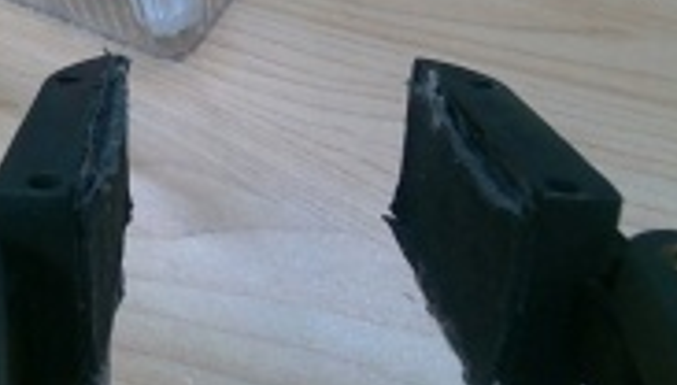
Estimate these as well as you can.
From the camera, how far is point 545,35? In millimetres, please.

about 252 millimetres

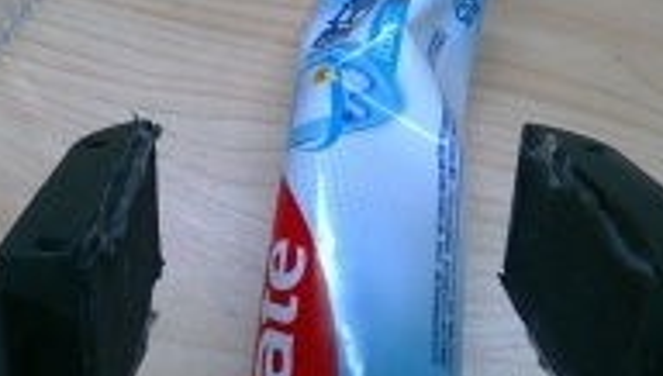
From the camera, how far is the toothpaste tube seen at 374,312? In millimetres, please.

about 141 millimetres

